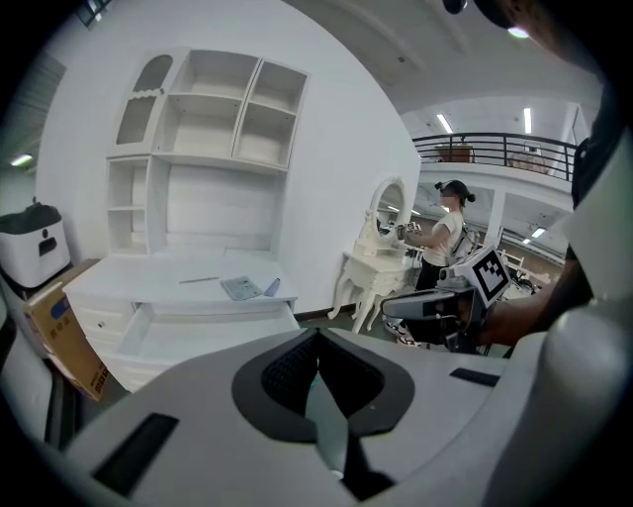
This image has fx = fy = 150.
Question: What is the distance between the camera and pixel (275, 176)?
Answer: Around 91.3 centimeters.

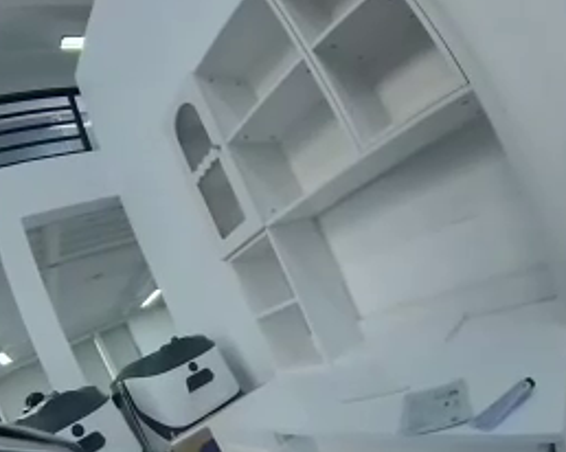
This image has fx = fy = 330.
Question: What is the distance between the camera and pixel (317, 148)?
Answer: Around 121.3 centimeters.

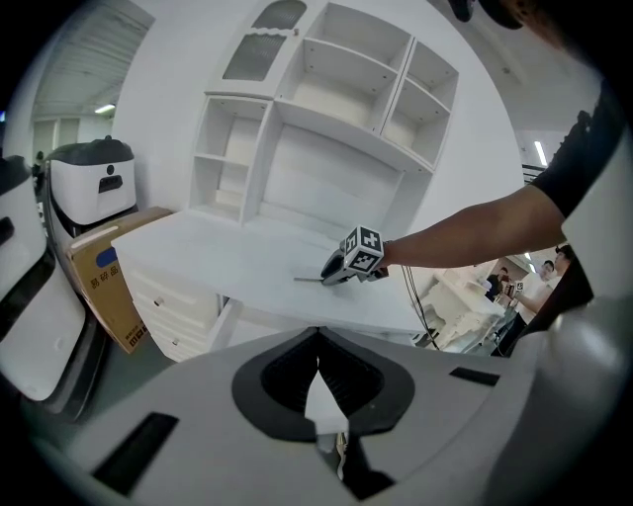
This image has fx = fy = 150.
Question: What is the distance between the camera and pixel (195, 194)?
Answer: Around 54.1 centimeters.

